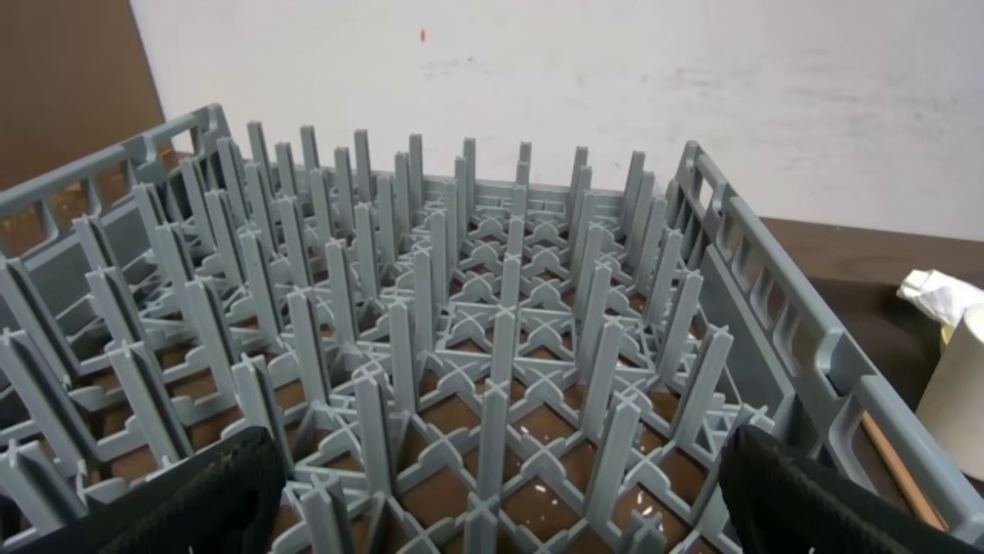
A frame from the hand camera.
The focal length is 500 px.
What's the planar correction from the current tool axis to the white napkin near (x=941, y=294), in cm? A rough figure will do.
Move the gripper 34 centimeters to the right and 10 centimeters down.
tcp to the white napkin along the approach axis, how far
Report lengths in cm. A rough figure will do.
Around 26 centimeters to go.
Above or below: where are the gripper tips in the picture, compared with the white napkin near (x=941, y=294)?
In the picture, the gripper tips are below the white napkin near (x=941, y=294).
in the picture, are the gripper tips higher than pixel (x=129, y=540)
Yes.
